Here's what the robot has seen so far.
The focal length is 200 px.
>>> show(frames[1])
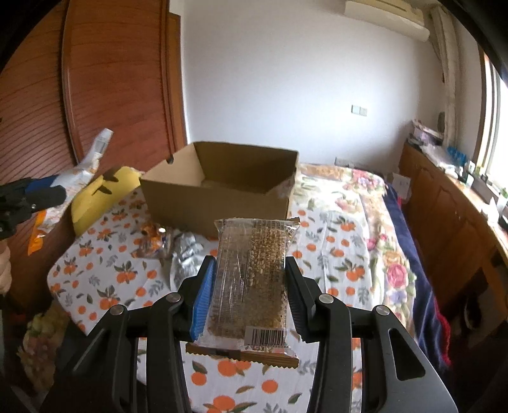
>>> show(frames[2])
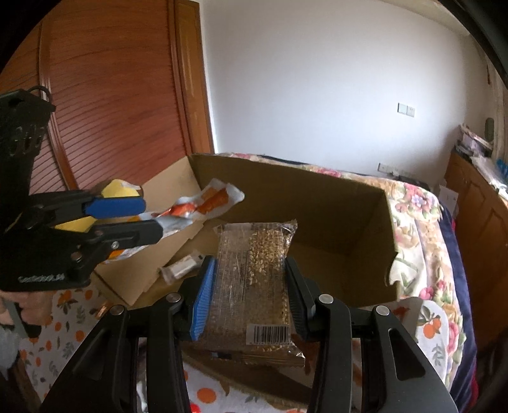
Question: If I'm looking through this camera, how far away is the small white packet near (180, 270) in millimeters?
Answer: about 259 millimeters

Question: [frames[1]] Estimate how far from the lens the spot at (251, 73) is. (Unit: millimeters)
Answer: about 1650 millimeters

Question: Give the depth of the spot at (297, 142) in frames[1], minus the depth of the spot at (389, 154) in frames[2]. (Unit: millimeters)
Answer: 566 millimeters

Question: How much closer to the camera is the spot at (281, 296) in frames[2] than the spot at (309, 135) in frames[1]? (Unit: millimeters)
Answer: 1780 millimeters

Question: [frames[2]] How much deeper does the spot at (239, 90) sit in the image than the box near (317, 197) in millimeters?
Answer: about 1434 millimeters

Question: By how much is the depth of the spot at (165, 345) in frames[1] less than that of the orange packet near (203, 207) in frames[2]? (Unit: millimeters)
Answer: 108 millimeters

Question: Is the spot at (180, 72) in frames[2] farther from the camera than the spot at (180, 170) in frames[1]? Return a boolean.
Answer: true

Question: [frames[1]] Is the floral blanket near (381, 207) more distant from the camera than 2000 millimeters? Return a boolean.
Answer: false

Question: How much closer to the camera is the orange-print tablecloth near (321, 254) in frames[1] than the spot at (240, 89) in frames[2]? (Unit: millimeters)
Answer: 1312 millimeters

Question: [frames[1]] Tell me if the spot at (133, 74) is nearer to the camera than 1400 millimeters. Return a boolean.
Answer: true

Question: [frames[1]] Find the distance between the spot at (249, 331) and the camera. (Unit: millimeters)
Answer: about 87 millimeters

